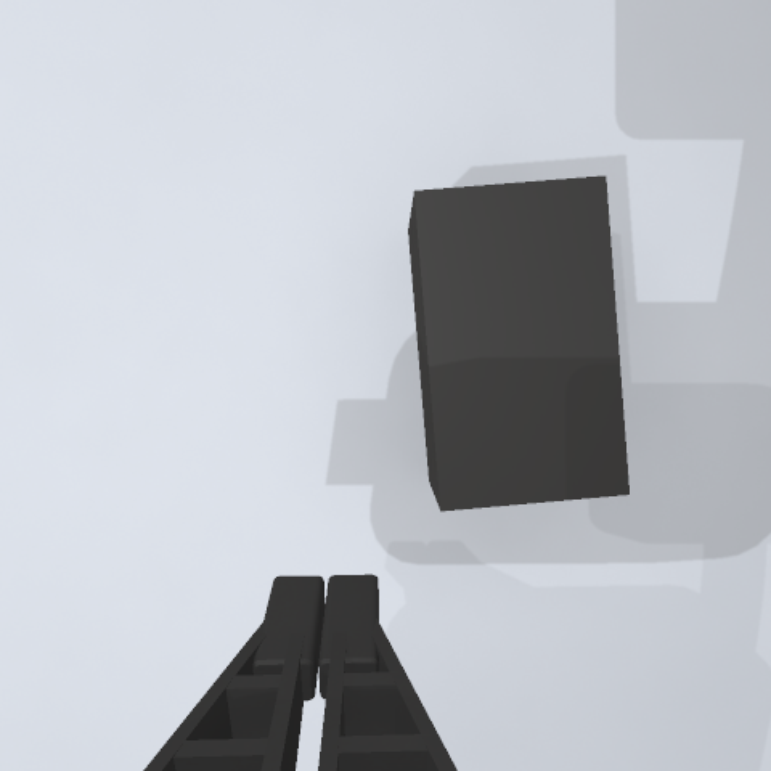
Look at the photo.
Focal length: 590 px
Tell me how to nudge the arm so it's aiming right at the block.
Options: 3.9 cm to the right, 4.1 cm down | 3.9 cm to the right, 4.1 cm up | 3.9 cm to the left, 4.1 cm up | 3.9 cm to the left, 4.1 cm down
3.9 cm to the right, 4.1 cm up
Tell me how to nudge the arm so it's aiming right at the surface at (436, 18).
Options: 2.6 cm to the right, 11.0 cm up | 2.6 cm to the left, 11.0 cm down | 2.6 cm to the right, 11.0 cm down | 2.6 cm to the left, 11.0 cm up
2.6 cm to the right, 11.0 cm up
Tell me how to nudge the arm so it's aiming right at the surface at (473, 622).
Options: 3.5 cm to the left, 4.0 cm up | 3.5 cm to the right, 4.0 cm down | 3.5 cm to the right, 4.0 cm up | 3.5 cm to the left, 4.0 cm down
3.5 cm to the right, 4.0 cm down
